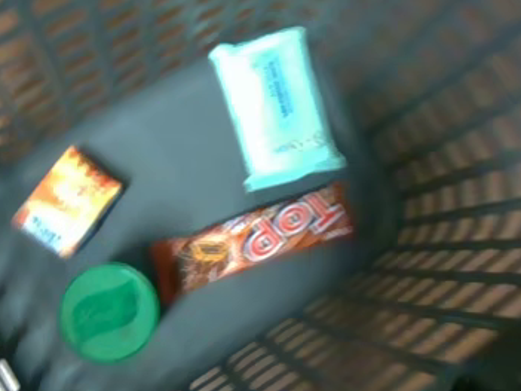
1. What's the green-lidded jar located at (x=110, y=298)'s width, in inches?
It measures about 2.5 inches.
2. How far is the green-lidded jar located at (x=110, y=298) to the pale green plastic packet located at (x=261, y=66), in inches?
Looks like 9.3 inches.
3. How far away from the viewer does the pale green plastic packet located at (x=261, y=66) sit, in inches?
Estimated at 16.3 inches.
